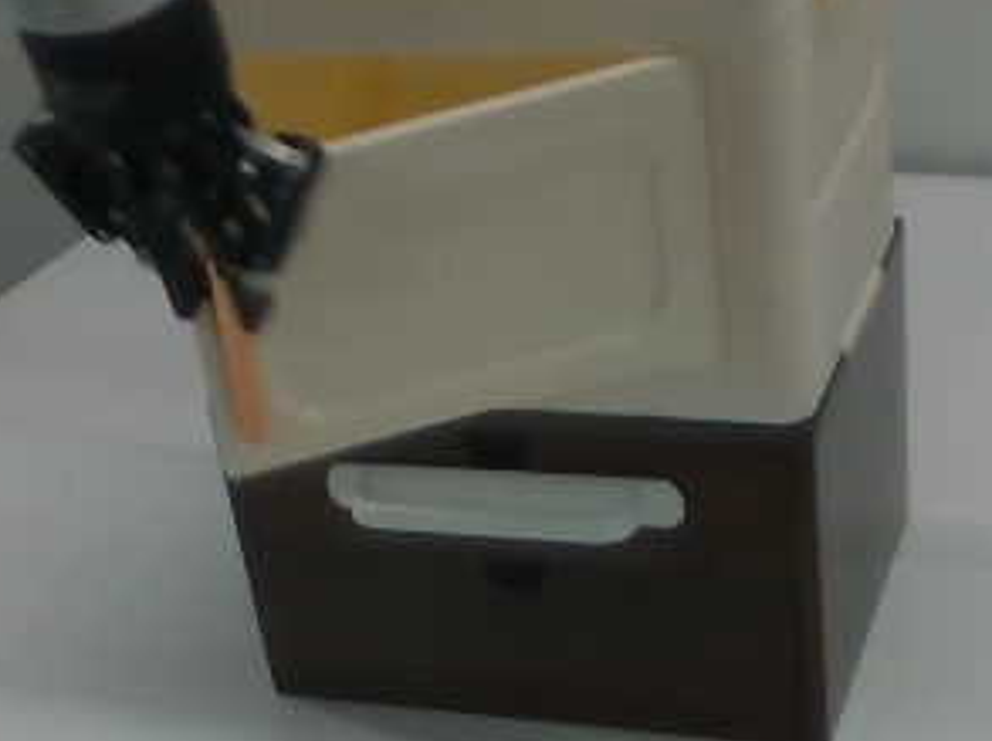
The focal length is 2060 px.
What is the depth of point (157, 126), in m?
0.791
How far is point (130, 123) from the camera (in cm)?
78.8
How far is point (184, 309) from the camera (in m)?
0.912
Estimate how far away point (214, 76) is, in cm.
79.7
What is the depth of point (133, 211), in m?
0.858
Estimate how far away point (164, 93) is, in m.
0.783
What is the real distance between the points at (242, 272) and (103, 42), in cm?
14.0
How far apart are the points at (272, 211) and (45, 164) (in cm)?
10.5
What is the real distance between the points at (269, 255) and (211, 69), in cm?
8.9
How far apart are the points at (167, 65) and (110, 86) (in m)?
0.023
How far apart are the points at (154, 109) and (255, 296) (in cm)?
12.2
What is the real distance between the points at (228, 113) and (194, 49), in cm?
3.6
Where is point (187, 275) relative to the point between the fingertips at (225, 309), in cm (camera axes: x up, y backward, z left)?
1.4, 0.9, 1.5
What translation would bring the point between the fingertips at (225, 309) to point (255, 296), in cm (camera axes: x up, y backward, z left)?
0.2, 2.7, -1.7
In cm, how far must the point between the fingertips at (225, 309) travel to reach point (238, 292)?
3.3
